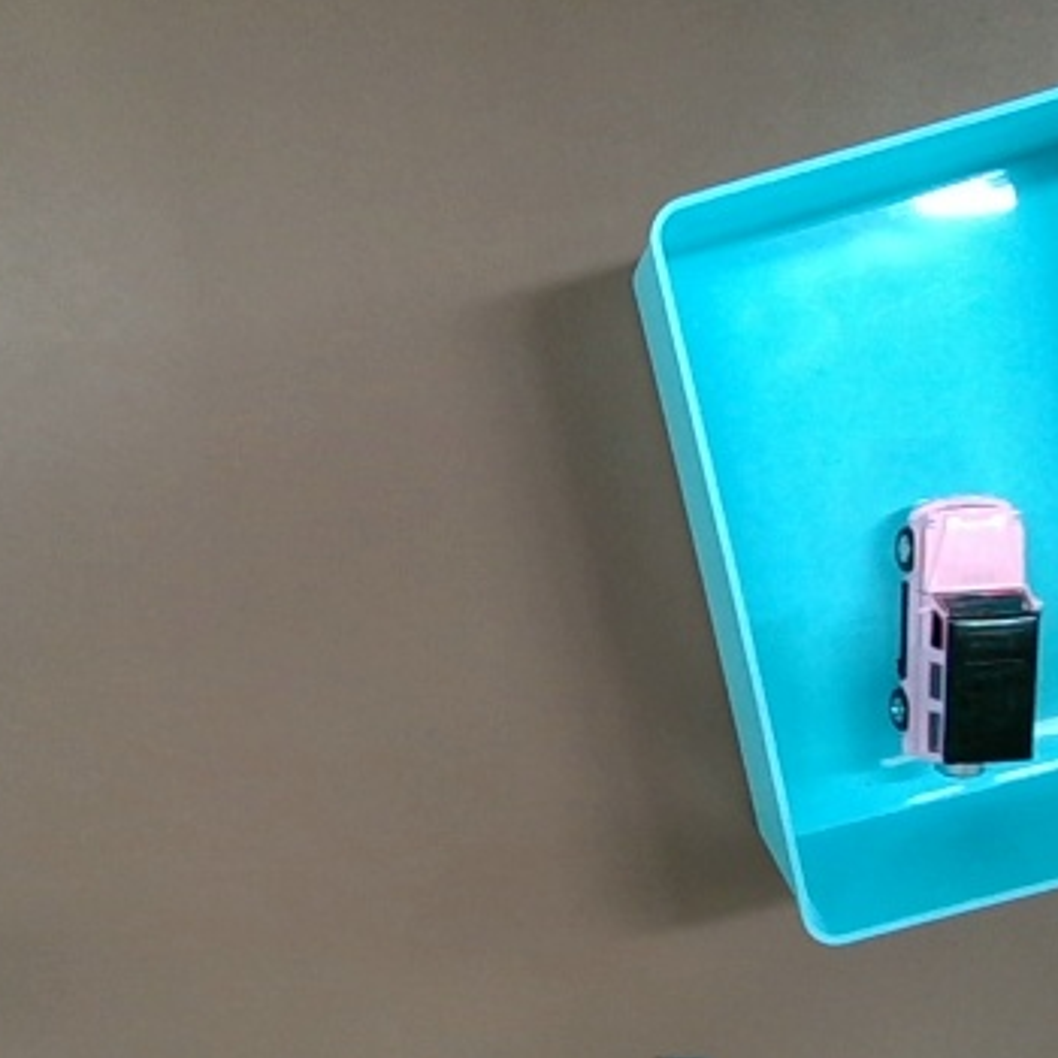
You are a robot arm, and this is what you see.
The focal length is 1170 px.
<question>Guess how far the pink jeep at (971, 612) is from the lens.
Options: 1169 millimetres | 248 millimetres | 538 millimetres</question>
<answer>538 millimetres</answer>
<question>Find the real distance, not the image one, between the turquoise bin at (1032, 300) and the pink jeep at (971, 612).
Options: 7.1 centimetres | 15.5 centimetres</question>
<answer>15.5 centimetres</answer>
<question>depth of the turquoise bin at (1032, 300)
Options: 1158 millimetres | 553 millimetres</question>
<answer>553 millimetres</answer>
